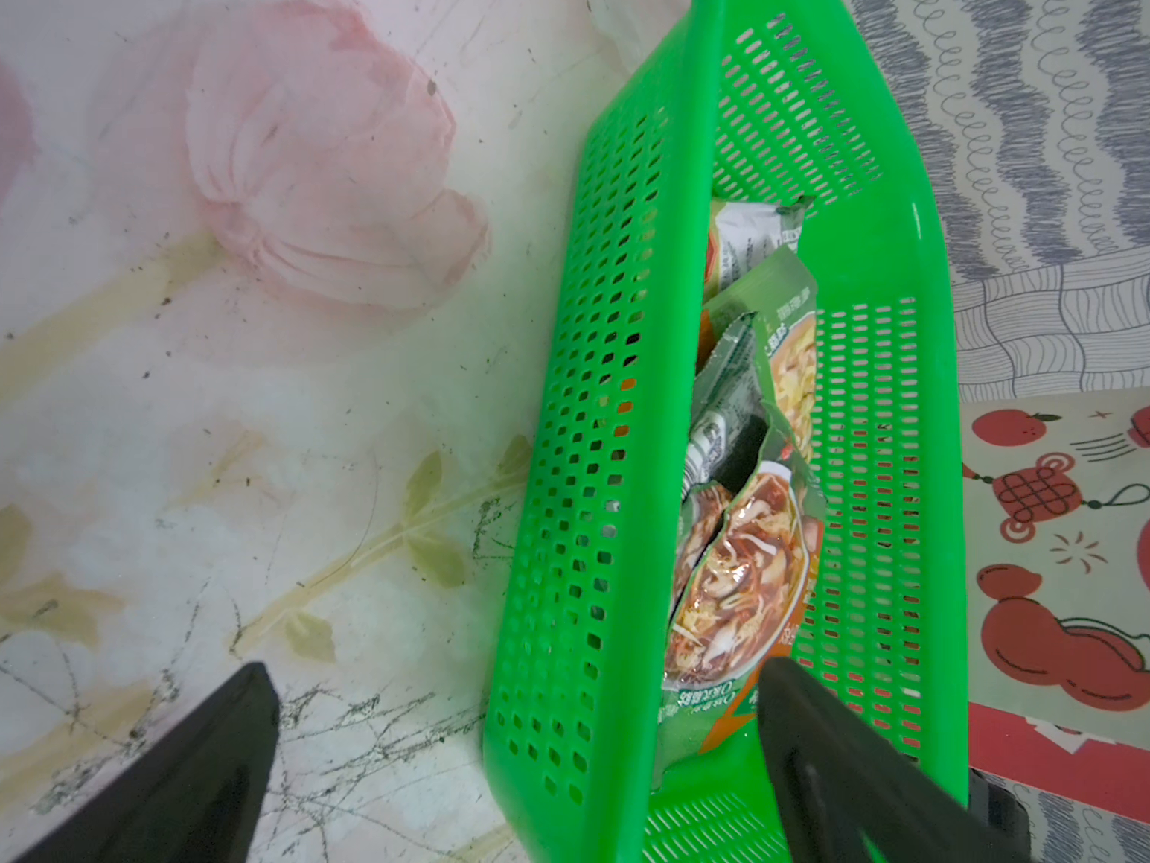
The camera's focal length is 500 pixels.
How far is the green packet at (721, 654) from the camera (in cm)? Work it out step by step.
True size ≈ 14.1 cm
Edge pixels: (673, 763), (807, 463)
Size in pixels = √((807 − 673)² + (763 − 463)²) = 329 px
Distance = focal length × true size / size in pixels = 500 × 14.1 / 329 = 21.4 cm
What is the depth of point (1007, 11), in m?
0.351
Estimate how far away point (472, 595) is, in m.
0.197
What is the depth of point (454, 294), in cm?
20.4
